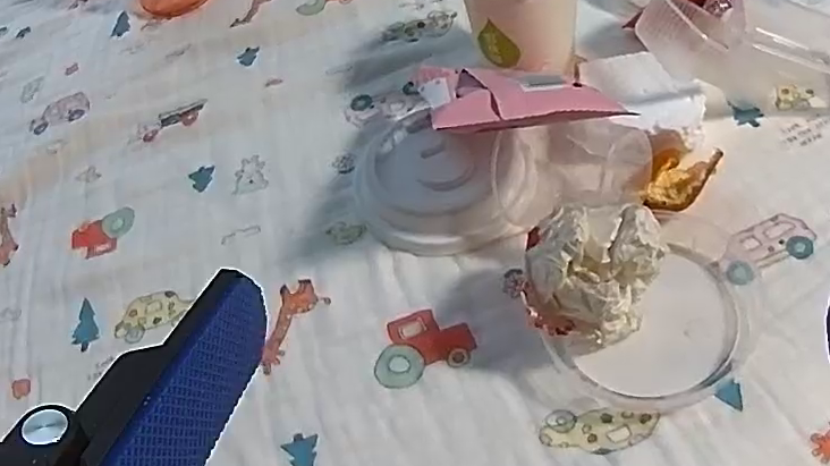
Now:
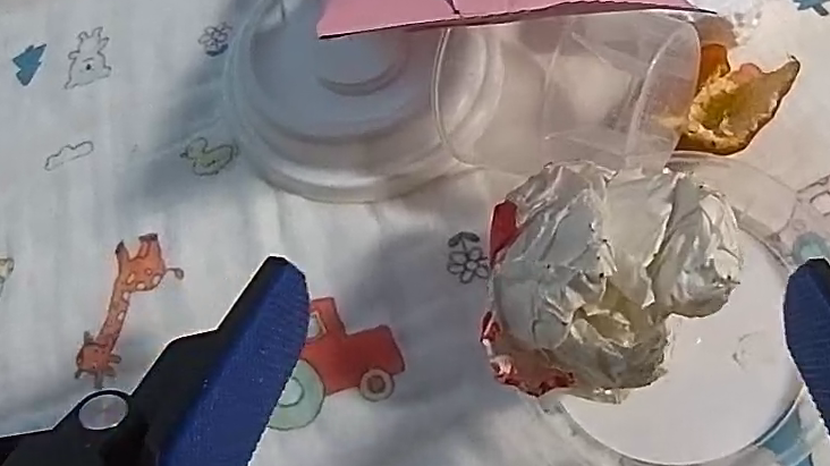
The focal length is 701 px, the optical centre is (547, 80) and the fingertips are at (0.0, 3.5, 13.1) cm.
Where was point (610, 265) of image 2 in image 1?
[583, 238]
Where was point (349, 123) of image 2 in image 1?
[441, 203]
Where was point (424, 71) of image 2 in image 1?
[486, 172]
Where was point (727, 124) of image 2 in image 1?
[673, 191]
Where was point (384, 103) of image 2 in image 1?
[462, 193]
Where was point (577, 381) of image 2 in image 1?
[576, 324]
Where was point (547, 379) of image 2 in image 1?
[559, 325]
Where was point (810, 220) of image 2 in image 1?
[739, 253]
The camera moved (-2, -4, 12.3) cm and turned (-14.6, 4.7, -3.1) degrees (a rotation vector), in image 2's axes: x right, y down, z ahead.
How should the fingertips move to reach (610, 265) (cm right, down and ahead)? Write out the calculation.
Match in image 1: (583, 238)
Lens distortion: small
Without the rotation = (583, 238) rotated by (14.6, -4.7, 3.1) degrees = (521, 57)
Shift in y = 57 - 265 = -208 px
Pixels from centre = 57 - 80 = -23 px
Depth = (focal length · move down - pixels from centre · move ahead) / shift = (701 · (-4) - (-23) · 12.3) / (-208) = (-2804 - (-282.9)) / (-208) = -2521.1 / (-208) = 12.1 cm
Right of the camera = (x - centre x) · depth / focal length = (610 - 547) · 12.1 / 701 = 1.1 cm
Down from the camera = (y - centre y) · depth / focal length = (265 - 80) · 12.1 / 701 = 3.2 cm
From the fingertips = (right, down, depth) - fingertips = (1.1, 3.2, 12.1) - (0.0, 3.5, 13.1) = (1.1, -0.3, -1.0) cm
If I closed now, would that point be between the fingertips? yes
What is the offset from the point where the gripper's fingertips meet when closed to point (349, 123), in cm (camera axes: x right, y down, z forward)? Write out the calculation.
Match in image 1: (441, 203)
Lens distortion: small
Without the rotation = (441, 203) rotated by (14.6, -4.7, 3.1) degrees = (381, 16)
Shift in y = 16 - 123 = -107 px
Pixels from centre = 16 - 80 = -64 px
Depth = (focal length · move down - pixels from centre · move ahead) / shift = (701 · (-4) - (-64) · 12.3) / (-107) = (-2804 - (-787.2)) / (-107) = -2016.8 / (-107) = 18.8 cm
Right of the camera ≈ -5.5 cm
Down from the camera ≈ 1.2 cm
From the fingertips = (right, down, depth) - fingertips = (-5.5, 1.2, 18.8) - (0.0, 3.5, 13.1) = (-5.5, -2.3, 5.7) cm
If I closed now, would that point be between the fingertips? no
